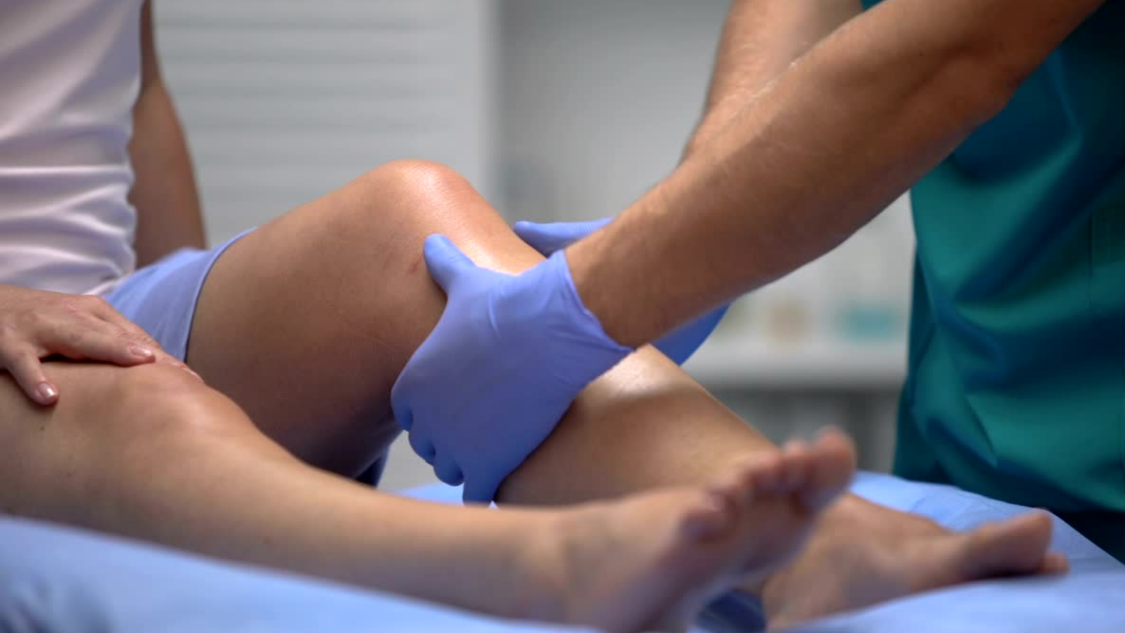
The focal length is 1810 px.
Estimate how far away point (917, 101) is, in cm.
116.7
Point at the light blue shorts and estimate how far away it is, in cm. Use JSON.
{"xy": [178, 303], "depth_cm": 139.9}
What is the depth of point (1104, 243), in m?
1.333
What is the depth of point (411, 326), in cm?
128.5
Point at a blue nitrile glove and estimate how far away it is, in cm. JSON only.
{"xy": [496, 366], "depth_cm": 122.2}
